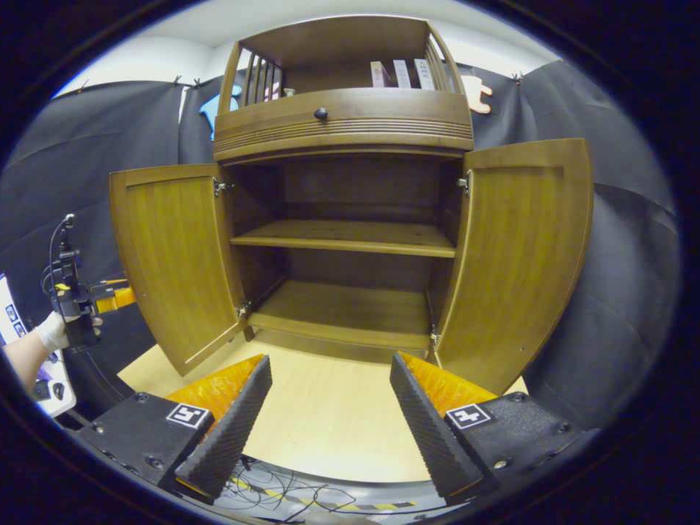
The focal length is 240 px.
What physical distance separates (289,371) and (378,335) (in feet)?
0.865

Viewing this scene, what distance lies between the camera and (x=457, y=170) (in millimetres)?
416

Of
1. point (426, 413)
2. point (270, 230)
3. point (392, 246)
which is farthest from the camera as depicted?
point (270, 230)

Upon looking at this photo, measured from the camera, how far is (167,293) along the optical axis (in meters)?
0.346

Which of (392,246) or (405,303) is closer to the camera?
(392,246)

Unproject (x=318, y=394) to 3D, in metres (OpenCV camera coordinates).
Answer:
(-0.070, 0.363, 0.477)

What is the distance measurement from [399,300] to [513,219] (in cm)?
54.4

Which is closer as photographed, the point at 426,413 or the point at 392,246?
the point at 426,413

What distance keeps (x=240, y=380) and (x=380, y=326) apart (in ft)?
1.784

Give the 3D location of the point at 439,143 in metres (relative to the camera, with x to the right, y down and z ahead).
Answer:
(0.167, -0.245, 0.348)

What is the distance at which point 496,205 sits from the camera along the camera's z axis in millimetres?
284

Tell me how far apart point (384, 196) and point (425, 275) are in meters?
0.333

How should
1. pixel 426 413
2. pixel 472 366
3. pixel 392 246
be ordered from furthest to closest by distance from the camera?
pixel 392 246, pixel 472 366, pixel 426 413

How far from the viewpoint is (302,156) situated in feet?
1.399

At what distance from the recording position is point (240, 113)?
363mm

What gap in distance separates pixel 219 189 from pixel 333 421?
64.5cm

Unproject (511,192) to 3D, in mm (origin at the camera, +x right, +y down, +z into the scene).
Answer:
(215, -105, 238)

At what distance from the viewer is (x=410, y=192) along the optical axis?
0.686 meters

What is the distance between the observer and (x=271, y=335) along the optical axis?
70.8 cm

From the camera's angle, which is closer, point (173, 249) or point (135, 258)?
point (135, 258)

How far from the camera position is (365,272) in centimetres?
81.3

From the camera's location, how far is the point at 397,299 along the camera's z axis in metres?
0.751

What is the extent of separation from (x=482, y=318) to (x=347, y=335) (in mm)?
350
